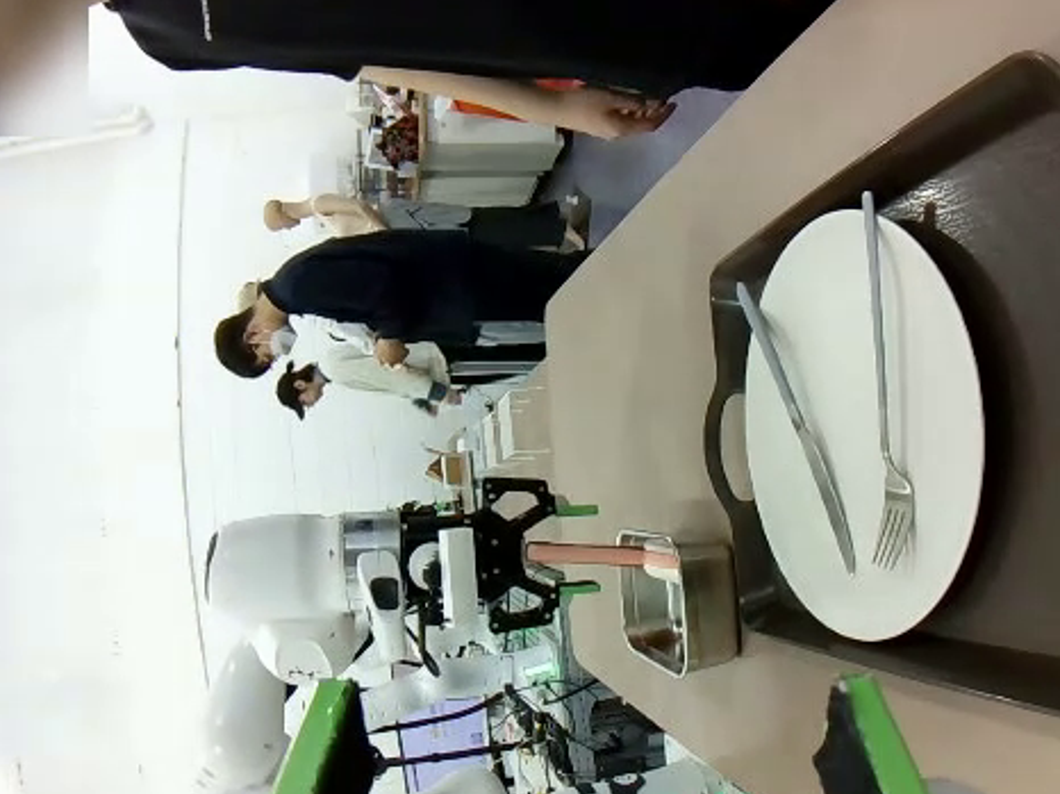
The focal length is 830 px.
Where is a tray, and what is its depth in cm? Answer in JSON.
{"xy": [1042, 624], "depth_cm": 36.3}
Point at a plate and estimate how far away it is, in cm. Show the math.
Location: (815, 299)
Edges: (865, 253), (865, 640)
Size in pixels = 640 - 253 = 387 px
Physical size ≈ 23.2 cm
Depth = focal length × physical size / size in pixels = 830 × 23.2 / 387 = 49.8 cm
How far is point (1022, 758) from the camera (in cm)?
37.9
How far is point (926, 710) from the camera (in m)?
0.460
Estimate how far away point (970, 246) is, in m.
0.391
